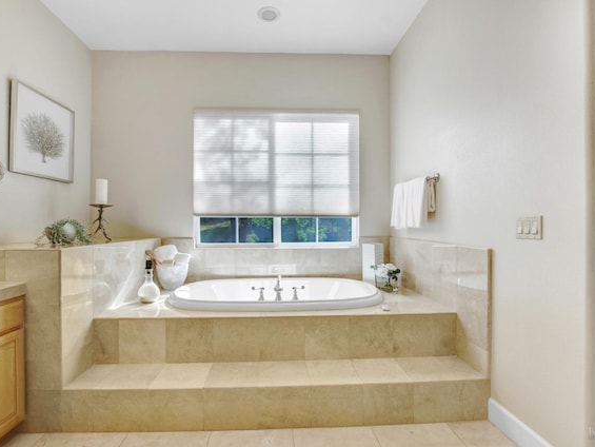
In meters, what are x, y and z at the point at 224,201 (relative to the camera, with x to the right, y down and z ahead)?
(-0.71, -0.21, 3.13)

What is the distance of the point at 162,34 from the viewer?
9.19 ft

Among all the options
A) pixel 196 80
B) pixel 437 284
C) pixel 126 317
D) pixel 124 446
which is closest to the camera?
pixel 124 446

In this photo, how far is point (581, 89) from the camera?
1.32 meters

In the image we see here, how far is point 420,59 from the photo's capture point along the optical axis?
264cm

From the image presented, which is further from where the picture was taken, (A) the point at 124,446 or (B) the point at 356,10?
(B) the point at 356,10

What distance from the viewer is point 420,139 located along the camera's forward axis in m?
2.66

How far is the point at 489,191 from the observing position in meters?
1.86

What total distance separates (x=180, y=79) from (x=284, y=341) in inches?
102

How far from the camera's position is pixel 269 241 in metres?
3.30

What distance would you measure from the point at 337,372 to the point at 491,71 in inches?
75.6

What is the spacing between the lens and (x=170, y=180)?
3.11m

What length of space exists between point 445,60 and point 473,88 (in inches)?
16.7

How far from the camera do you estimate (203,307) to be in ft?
7.01

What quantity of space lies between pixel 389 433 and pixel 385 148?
2.45 m

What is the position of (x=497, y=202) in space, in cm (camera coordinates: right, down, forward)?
(108, -11, 179)

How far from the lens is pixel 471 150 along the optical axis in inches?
80.0

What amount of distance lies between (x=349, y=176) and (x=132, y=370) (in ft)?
7.86

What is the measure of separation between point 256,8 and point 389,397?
2.82 m

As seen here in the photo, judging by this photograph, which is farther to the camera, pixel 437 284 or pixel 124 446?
pixel 437 284

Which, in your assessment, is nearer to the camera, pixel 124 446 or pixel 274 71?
pixel 124 446

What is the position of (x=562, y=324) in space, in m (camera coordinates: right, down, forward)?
(1.11, 0.42, 1.40)

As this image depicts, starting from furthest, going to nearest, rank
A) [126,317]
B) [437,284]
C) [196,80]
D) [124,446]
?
[196,80], [437,284], [126,317], [124,446]
